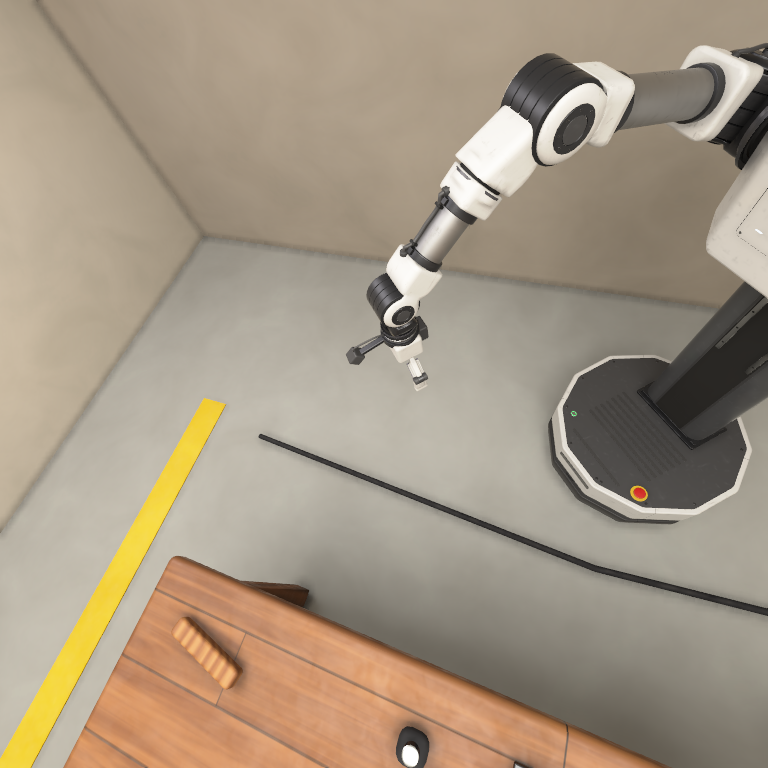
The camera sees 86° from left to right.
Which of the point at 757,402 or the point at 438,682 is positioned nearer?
the point at 438,682

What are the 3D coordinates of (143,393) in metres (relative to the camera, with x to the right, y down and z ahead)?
(-1.219, 0.048, 2.070)

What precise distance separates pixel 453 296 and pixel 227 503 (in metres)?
1.41

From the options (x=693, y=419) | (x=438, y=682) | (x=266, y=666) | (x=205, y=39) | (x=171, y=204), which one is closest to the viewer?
(x=438, y=682)

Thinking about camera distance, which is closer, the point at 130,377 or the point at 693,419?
the point at 693,419

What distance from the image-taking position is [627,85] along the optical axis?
478 mm

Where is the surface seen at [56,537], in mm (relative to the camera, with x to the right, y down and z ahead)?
(-1432, 671, 1786)

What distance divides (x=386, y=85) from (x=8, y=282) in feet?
5.50

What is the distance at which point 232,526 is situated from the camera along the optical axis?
5.501 feet

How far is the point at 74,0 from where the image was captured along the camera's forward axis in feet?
4.92

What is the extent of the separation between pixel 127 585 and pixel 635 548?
75.54 inches

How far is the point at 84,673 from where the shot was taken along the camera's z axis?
1.51 meters

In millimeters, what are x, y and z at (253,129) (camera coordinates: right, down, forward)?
(-556, -1083, 1738)

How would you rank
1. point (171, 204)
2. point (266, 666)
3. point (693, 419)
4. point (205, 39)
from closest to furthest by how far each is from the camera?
point (266, 666), point (693, 419), point (205, 39), point (171, 204)

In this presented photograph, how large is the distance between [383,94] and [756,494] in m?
1.91

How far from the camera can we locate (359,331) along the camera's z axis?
2022mm

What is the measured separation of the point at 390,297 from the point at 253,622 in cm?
66.3

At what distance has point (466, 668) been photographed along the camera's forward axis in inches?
52.35

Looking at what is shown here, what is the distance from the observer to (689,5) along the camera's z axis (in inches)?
39.33

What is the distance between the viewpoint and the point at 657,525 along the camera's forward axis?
1425mm

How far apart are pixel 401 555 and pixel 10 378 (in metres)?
1.80

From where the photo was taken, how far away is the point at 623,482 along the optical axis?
4.172 feet

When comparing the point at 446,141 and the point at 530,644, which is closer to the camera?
the point at 530,644
